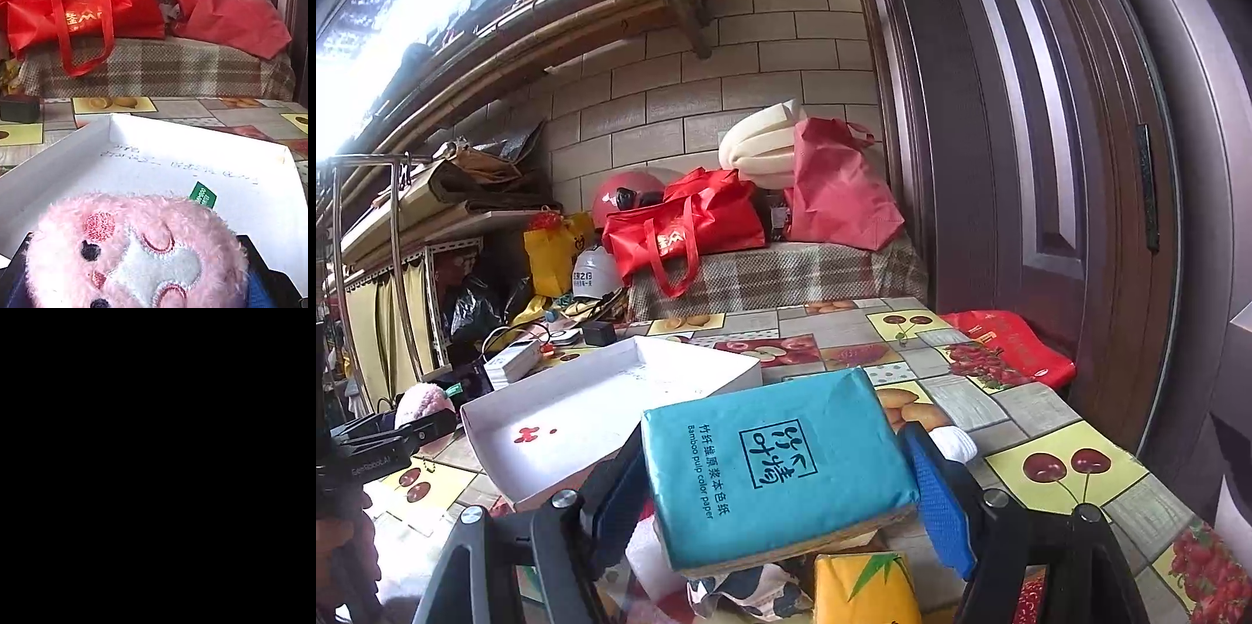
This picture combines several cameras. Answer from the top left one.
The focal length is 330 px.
camera depth of the white shallow box seen at (247, 181): 388 millimetres
camera depth of the fluffy pink plush toy seen at (135, 287): 87 millimetres
camera depth of pixel (91, 265): 88 millimetres
